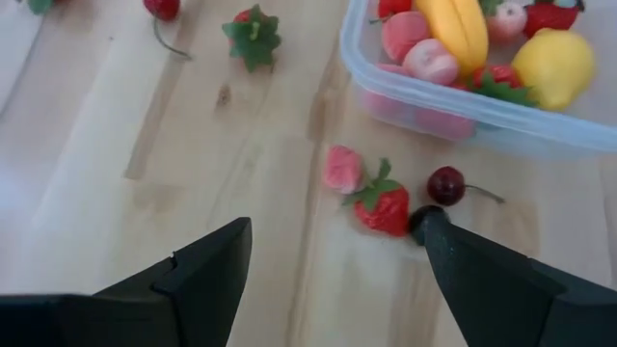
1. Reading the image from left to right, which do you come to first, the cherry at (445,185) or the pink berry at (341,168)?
The pink berry.
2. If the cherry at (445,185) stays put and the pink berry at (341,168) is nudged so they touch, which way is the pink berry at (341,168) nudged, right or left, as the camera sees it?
Right.
